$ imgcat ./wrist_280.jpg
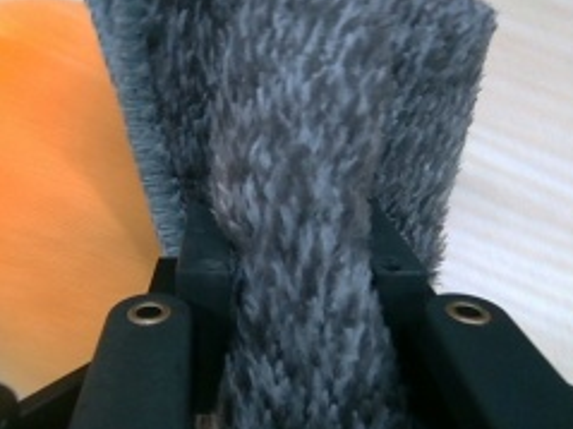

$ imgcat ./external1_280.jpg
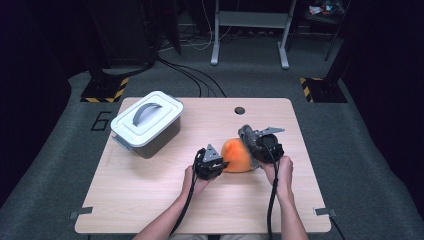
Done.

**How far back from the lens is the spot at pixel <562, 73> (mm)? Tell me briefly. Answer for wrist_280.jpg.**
The depth is 276 millimetres.

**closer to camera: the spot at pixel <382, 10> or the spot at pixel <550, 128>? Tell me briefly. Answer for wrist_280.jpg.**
The spot at pixel <382, 10>, by the look of it.

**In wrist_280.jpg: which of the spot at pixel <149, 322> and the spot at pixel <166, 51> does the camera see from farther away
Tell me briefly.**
Looks like the spot at pixel <166, 51>.

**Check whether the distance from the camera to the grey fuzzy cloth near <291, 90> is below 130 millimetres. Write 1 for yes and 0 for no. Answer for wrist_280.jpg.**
1

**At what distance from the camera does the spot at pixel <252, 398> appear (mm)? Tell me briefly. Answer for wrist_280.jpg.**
Approximately 71 millimetres.

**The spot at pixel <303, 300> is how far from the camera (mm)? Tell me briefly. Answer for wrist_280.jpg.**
Its depth is about 73 millimetres.

